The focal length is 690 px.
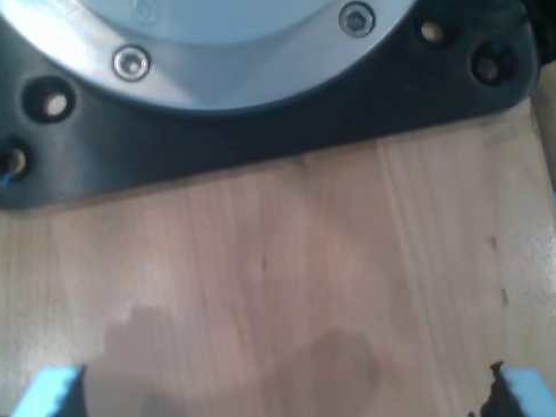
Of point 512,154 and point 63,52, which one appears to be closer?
point 63,52

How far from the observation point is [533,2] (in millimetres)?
176

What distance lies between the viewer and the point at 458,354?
177 millimetres

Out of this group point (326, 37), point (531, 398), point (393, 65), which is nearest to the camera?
point (531, 398)

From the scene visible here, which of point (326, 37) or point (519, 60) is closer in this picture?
point (326, 37)

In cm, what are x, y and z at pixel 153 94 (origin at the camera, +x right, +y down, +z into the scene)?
(-2.8, -2.6, 15.9)

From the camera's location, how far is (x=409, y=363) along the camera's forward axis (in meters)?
0.176

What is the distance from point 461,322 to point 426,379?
0.056ft

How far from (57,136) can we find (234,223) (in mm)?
48

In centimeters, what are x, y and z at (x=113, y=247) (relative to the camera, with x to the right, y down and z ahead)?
(-4.1, 1.0, 17.5)

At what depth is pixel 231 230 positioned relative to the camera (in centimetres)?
17.6

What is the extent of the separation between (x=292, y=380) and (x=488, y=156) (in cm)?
7.7

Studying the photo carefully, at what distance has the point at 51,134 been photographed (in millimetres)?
171

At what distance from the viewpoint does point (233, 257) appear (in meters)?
0.176

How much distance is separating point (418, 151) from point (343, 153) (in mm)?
20

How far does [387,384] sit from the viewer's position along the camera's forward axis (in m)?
0.176

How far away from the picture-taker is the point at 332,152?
7.00 inches

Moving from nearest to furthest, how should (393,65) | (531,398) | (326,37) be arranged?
(531,398)
(326,37)
(393,65)

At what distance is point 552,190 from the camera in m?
0.179

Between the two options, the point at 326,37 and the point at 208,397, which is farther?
the point at 208,397

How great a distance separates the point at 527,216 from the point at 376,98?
0.054m

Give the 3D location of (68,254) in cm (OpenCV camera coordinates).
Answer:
(-5.2, 1.1, 17.5)

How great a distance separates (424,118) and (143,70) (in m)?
0.071
